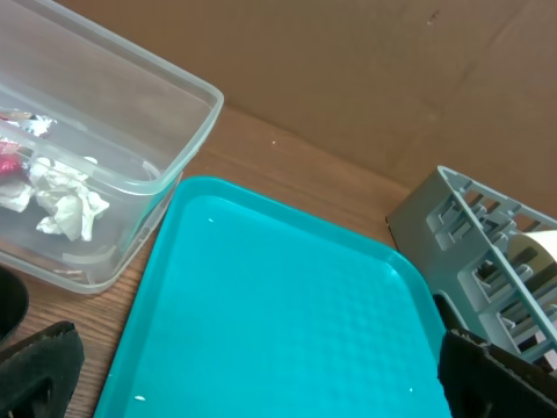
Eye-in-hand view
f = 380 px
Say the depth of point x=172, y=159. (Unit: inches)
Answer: The depth is 15.3 in.
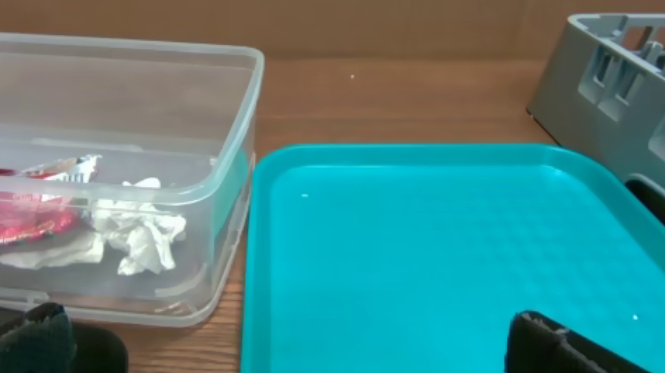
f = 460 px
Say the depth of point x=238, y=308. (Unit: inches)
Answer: The depth is 11.3 in.
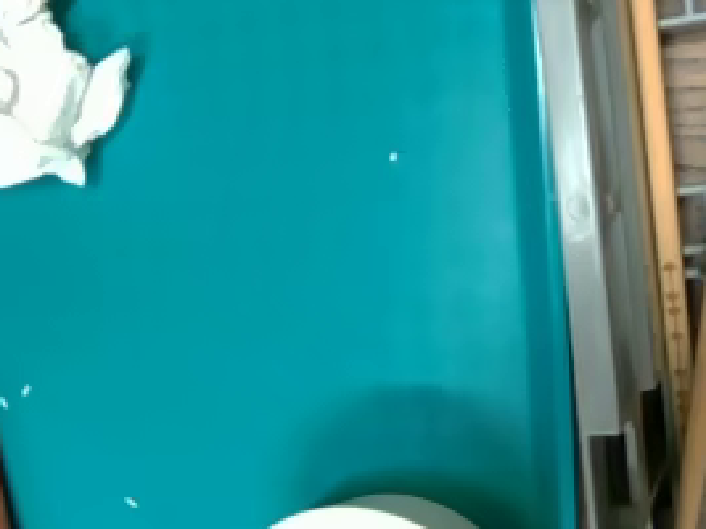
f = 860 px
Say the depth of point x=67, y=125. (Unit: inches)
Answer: The depth is 13.8 in.
